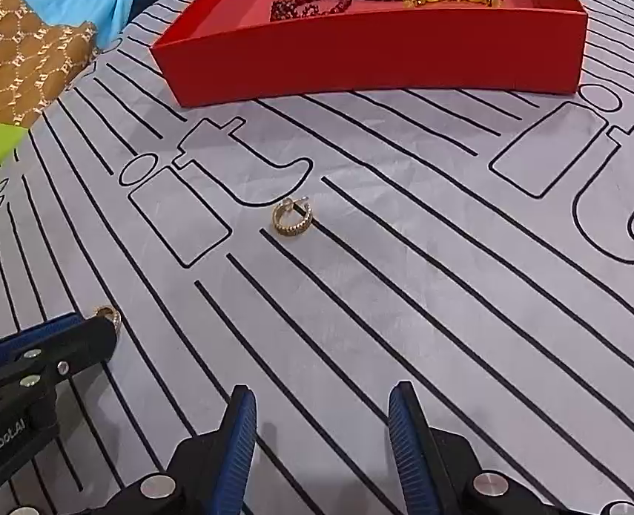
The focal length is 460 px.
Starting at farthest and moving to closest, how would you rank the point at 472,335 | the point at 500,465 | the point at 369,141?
1. the point at 369,141
2. the point at 472,335
3. the point at 500,465

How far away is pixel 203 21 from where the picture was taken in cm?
29.1

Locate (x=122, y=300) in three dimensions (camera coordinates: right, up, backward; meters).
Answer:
(-0.091, -0.019, -0.201)

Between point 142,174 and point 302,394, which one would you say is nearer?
point 302,394

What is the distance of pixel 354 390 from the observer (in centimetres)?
15.2

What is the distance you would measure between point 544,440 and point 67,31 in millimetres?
550

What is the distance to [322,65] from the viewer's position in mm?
235

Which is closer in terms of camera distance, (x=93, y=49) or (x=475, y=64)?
(x=475, y=64)

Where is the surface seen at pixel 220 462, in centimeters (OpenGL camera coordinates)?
(-2.0, -4.2, -8.7)

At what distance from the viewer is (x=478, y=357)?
0.488 feet

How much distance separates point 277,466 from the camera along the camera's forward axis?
0.142 meters

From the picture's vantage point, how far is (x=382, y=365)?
156 millimetres

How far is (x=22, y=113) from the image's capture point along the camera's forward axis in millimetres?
365

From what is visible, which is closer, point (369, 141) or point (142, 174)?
point (369, 141)

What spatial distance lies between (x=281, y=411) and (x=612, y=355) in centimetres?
12.0

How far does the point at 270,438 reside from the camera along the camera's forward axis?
149 millimetres

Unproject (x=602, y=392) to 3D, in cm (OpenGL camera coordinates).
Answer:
(9.7, -4.4, -12.9)

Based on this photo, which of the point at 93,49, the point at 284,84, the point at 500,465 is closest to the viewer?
the point at 500,465

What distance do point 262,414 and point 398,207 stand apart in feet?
0.332

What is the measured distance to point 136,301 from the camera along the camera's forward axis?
19.8 cm

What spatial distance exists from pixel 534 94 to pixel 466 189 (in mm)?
83

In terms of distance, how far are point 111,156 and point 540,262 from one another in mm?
254

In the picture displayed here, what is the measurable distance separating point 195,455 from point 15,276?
21.3 cm
